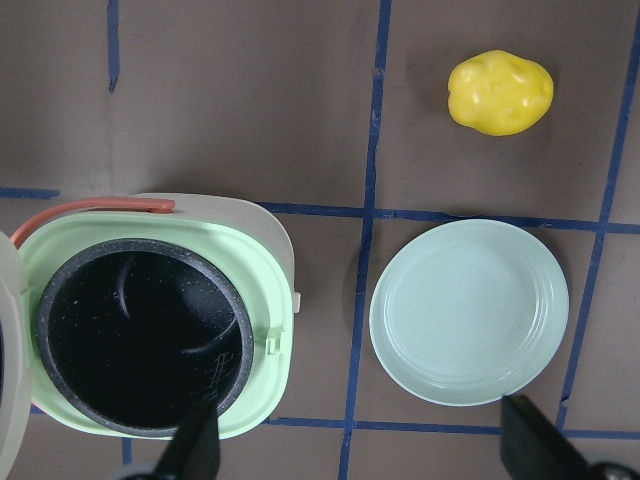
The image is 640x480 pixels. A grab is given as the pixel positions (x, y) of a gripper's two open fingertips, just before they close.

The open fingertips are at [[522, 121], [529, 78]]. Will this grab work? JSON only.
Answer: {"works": false, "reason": "too_narrow"}

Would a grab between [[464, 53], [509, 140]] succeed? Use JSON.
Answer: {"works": true}

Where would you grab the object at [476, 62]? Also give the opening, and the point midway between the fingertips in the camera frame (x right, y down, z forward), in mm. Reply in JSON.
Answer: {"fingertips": [[474, 143], [513, 46]], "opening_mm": 90, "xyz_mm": [153, -129, 422]}

